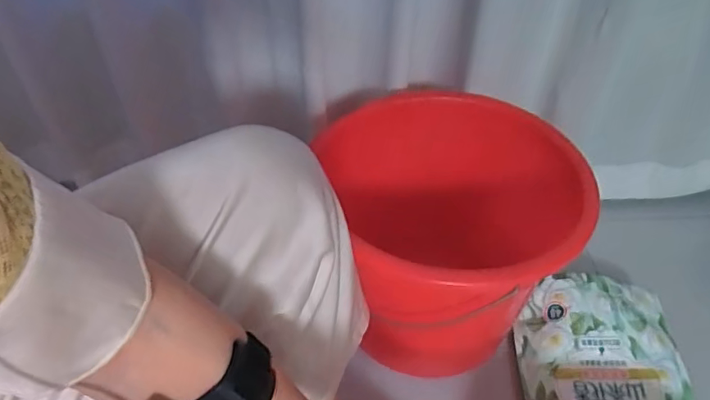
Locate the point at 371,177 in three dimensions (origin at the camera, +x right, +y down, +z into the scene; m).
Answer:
(0.025, -0.033, 0.737)

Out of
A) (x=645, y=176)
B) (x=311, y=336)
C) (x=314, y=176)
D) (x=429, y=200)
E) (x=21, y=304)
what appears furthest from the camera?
(x=645, y=176)

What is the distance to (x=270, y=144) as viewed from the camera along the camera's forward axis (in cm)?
36.3

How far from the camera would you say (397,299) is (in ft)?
1.787

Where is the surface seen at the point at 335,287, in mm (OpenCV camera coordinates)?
(-17, 78, 448)

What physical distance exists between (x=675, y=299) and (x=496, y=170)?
50.1cm

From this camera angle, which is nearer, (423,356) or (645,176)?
(423,356)

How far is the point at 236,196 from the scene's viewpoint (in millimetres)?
333

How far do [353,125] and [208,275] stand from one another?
15.19 inches

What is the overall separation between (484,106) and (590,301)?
0.328m

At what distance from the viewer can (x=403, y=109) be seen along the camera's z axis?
0.677 meters

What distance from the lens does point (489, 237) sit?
2.476 feet

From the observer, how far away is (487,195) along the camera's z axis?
73.2 centimetres

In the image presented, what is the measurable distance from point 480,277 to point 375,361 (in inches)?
11.38

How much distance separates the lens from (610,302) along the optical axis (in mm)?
739

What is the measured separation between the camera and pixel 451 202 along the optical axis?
2.454 ft

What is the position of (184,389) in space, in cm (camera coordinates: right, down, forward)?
(-9.1, 10.1, 27.0)

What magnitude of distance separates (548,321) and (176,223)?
1.905ft

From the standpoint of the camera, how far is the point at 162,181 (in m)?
0.334

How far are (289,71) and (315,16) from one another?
274 mm

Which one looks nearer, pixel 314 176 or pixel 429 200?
pixel 314 176

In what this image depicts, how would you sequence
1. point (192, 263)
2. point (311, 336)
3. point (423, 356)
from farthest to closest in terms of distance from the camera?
point (423, 356) → point (311, 336) → point (192, 263)

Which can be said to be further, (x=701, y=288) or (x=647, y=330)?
(x=701, y=288)
